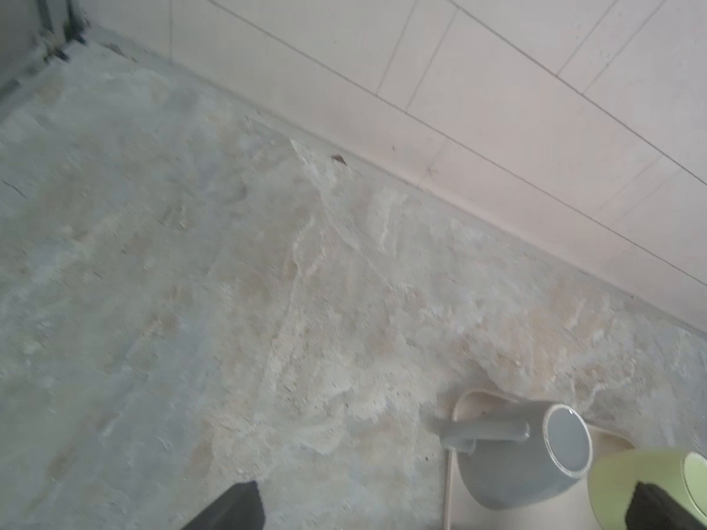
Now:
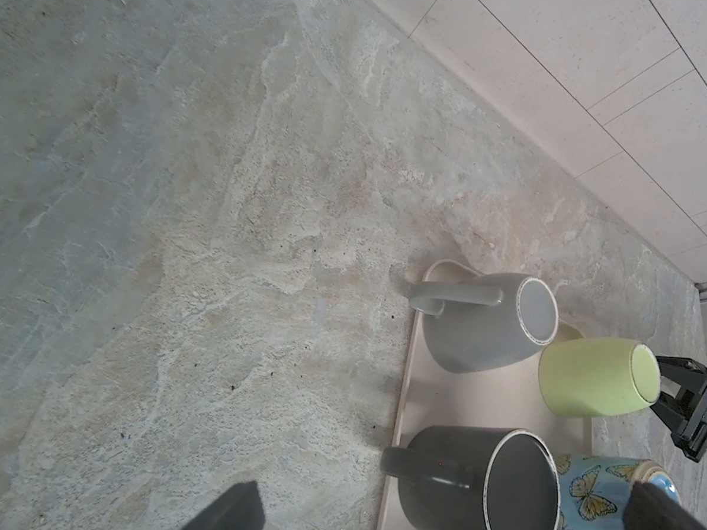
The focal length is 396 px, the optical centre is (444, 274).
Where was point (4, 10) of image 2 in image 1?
[96, 256]
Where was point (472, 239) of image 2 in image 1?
[497, 362]
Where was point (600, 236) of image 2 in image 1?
[631, 329]
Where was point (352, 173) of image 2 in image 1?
[375, 323]
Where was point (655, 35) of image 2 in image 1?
[636, 148]
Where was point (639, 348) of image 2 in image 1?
[691, 458]
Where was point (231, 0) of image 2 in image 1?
[266, 200]
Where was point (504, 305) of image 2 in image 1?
[532, 439]
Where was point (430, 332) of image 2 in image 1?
[466, 470]
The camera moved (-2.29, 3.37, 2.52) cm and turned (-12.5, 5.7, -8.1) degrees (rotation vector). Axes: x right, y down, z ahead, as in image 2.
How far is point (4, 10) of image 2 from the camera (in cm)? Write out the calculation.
Same point in image 1: (96, 256)
Lens distortion: small, but non-square pixels can throw off triangulation
Depth by eye ≈ 23.7 cm
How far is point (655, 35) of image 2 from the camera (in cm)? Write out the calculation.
Same point in image 1: (636, 148)
Lens distortion: small, but non-square pixels can throw off triangulation
Depth by eye ≈ 44.4 cm
